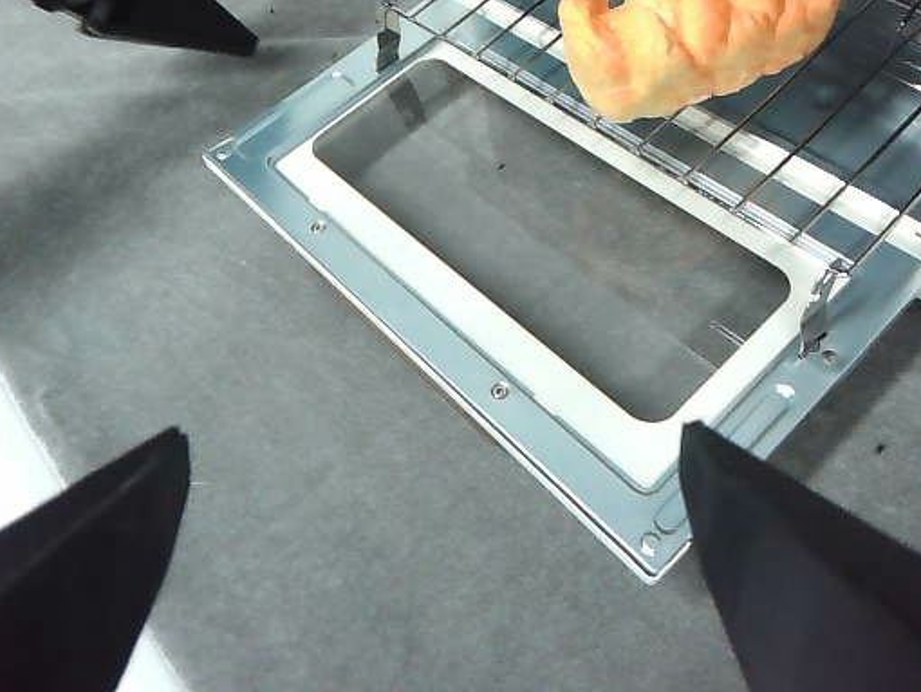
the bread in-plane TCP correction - 10.7 cm right and 4.6 cm up
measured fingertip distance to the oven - 26.9 cm
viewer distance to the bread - 30.1 cm
